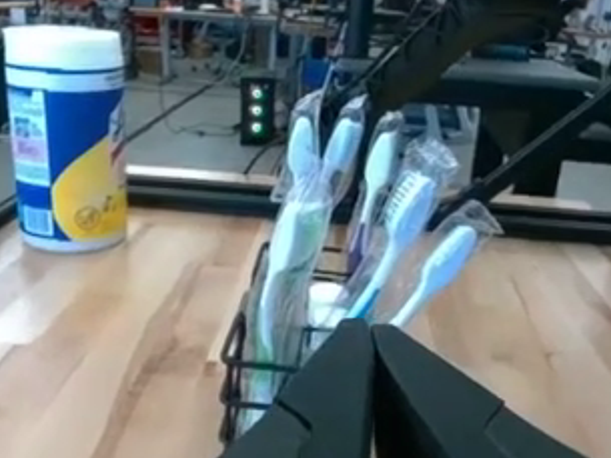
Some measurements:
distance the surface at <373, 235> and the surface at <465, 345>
They're about 29.8 centimeters apart.
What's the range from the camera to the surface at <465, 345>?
Roughly 58.3 centimeters from the viewpoint.
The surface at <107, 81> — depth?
The depth is 64.7 centimeters.
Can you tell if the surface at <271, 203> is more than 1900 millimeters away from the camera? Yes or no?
No
